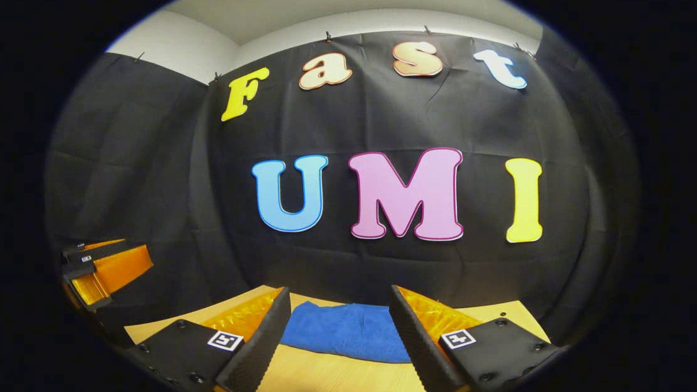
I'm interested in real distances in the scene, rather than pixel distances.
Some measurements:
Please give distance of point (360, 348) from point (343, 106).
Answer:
approximately 84.2 centimetres
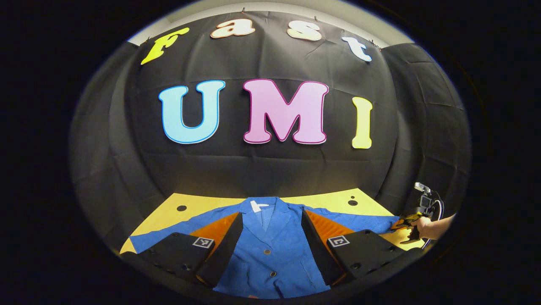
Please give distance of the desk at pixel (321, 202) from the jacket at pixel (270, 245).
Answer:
approximately 31.9 centimetres
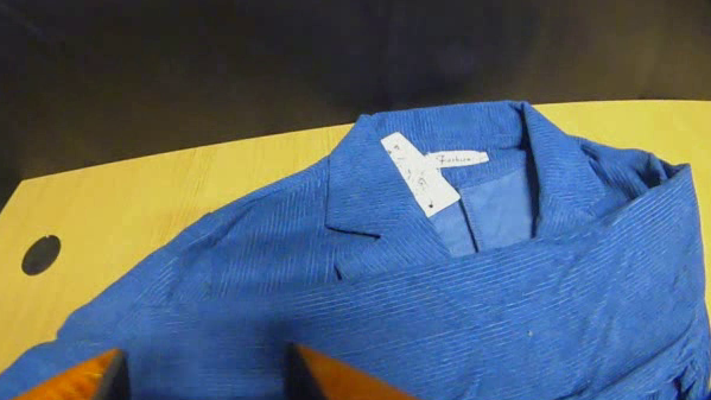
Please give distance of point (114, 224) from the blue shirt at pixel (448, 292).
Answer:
approximately 29.2 centimetres
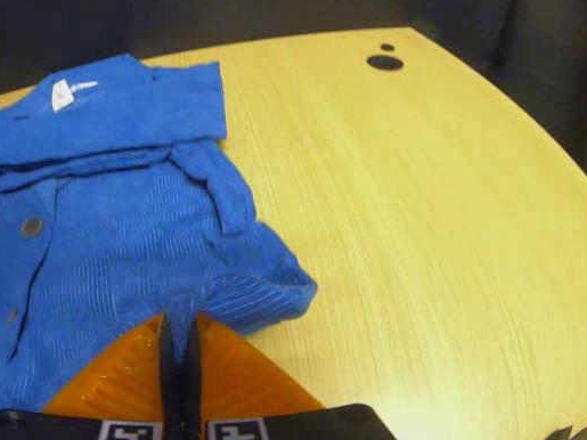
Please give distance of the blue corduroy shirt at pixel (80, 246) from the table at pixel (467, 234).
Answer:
approximately 30.0 centimetres
